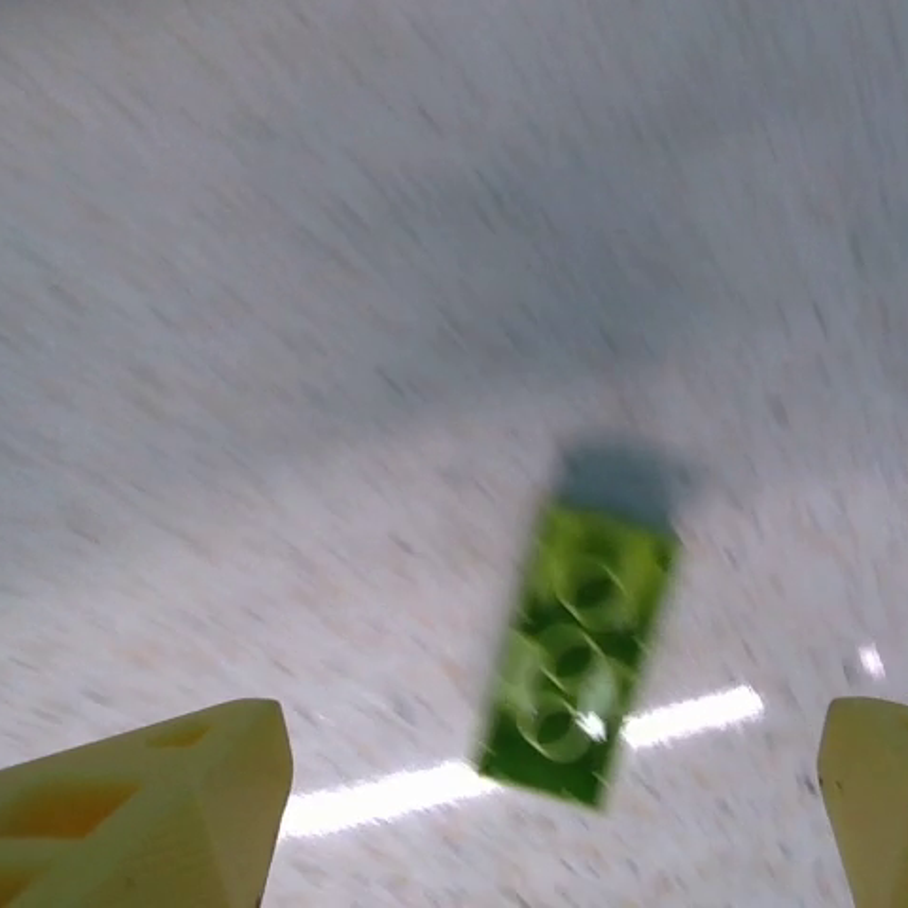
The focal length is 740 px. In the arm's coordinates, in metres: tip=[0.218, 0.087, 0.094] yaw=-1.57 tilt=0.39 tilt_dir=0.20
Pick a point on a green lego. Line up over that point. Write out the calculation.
Green lego: pixel (596, 581)
Spot straight below the gripper: (577, 596)
Offset right in the picture ≈ 0.004 m
Offset up in the picture ≈ 0.003 m
Picture right, in the arm's axes = (cos(yaw), sin(yaw)) = (cos(-1.57), sin(-1.57)) = (0.001, -1.000)
Picture up, in the arm's axes = (-sin(yaw), cos(yaw)) = (1.000, 0.001)
Move = offset right × picture right + offset up × picture up = 0.004 × (0.001, -1.000) + 0.003 × (1.000, 0.001) = (0.003, -0.004) m
Target = tip + move = (0.218, 0.087) + (0.003, -0.004) = (0.221, 0.083) m
Distance to move = √(0.003² + (-0.004)²) = 0.005 m
Lined up to begin with (within 0.02 m)? 0.005 < 0.02, so yes
